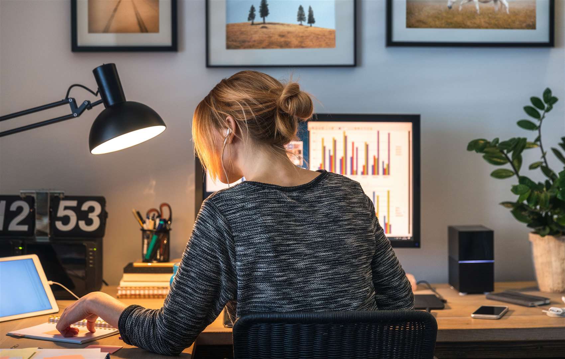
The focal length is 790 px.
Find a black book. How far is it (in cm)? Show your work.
Location: (147, 269)
Endpoints: (124, 268), (172, 270)
Span in pixels = sqrt((172 - 124)^2 + (270 - 268)^2) = 48 px
Physical span ≈ 11.2 cm
Distance = focal length * physical span / span in pixels = 790 * 11.2 / 48 = 184.3 cm
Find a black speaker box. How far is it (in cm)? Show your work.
Location: (471, 258)
Endpoints: (468, 225), (474, 292)
Span in pixels = sqrt((474 - 468)^2 + (292 - 225)^2) = 67 px
Physical span ≈ 16.0 cm
Distance = focal length * physical span / span in pixels = 790 * 16.0 / 67 = 188.7 cm
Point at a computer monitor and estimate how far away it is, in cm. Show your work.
Location: (362, 163)
Endpoints: (196, 161), (418, 176)
Span in pixels = sqrt((418 - 196)^2 + (176 - 161)^2) = 223 px
Physical span ≈ 53.4 cm
Distance = focal length * physical span / span in pixels = 790 * 53.4 / 223 = 189.2 cm
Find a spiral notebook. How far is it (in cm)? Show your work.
Location: (57, 337)
Endpoints: (6, 333), (117, 331)
Span in pixels = sqrt((117 - 6)^2 + (333 - 331)^2) = 111 px
Physical span ≈ 21.3 cm
Distance = focal length * physical span / span in pixels = 790 * 21.3 / 111 = 151.6 cm
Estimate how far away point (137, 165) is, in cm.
201.7
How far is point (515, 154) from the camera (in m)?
1.86
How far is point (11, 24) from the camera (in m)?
1.99
